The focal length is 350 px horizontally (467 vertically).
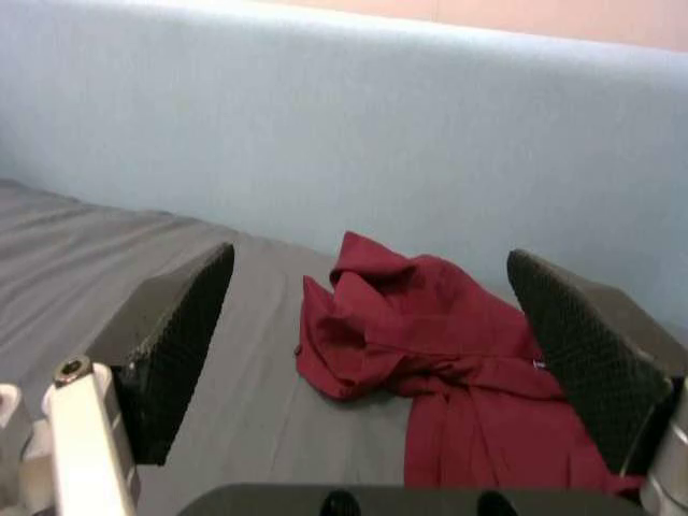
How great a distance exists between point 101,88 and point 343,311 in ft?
2.408

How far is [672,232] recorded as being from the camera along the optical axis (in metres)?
0.674

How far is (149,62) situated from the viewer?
738mm

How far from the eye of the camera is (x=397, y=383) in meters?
0.389

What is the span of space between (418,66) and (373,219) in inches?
9.69

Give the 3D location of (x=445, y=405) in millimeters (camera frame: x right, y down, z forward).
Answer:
(111, 115, 367)

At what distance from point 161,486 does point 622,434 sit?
1.105ft

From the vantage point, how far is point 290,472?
1.047 ft

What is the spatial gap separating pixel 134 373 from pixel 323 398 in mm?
322

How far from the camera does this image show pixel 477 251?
2.417 feet

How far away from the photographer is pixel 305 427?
35.2 cm

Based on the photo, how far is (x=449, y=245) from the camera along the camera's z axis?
74.2 centimetres

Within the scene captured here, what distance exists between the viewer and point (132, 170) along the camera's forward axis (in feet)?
2.696

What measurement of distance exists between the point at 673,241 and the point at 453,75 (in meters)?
0.497

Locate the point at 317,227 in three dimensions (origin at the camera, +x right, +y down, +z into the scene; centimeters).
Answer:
(-5.2, -5.6, 78.4)

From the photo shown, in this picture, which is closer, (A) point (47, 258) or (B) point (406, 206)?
(A) point (47, 258)

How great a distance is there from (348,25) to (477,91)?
0.271 metres

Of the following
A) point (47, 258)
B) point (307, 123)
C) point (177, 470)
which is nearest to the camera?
point (177, 470)

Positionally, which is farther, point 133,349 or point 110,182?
point 110,182

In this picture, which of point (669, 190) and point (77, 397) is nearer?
point (77, 397)

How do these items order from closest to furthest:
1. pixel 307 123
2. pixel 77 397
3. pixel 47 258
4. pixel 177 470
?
pixel 77 397, pixel 177 470, pixel 47 258, pixel 307 123

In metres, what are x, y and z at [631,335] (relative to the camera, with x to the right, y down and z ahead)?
(0.067, 0.013, 0.079)

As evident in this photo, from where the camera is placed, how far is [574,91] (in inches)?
25.10
